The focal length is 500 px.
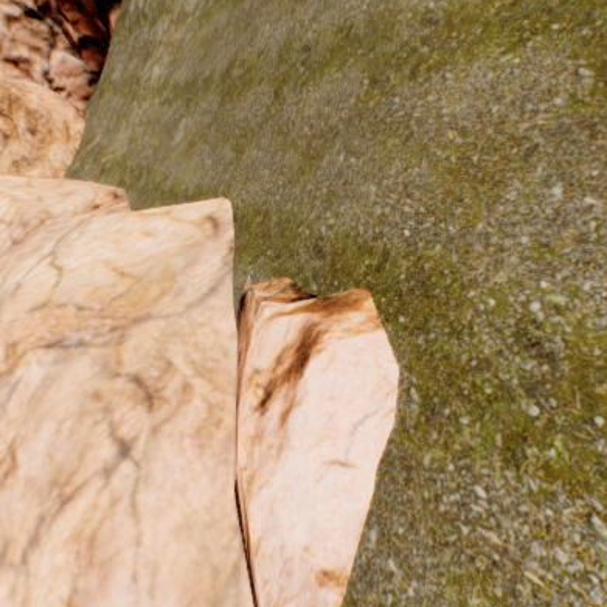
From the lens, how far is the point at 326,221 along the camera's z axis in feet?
20.2

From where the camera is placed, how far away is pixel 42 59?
47.8m

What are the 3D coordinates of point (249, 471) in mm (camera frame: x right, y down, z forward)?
(-515, 1573, 4837)

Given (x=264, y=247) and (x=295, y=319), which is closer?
(x=295, y=319)

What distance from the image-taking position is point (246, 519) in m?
4.83

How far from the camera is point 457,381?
12.9ft

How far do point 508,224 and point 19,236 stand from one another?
13.2 metres

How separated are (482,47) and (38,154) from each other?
938 inches

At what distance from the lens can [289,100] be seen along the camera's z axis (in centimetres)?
825

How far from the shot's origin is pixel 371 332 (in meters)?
4.78

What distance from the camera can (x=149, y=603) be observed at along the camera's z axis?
201 inches

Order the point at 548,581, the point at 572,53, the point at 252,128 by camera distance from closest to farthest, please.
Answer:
the point at 548,581 < the point at 572,53 < the point at 252,128

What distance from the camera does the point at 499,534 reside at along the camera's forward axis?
11.1 ft

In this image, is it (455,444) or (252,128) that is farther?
(252,128)

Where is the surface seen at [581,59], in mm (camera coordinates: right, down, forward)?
(2408, -2118, 4183)

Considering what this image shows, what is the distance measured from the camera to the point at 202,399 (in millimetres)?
6515

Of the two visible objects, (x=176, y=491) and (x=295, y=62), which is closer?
(x=176, y=491)

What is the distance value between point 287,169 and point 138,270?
10.1 feet

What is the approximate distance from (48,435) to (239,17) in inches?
438

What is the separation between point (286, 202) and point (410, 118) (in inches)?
90.4

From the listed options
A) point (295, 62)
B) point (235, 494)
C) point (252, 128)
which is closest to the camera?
point (235, 494)

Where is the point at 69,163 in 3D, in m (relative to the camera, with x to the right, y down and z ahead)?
(-11.90, -7.15, 24.67)

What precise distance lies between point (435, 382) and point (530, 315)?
89cm
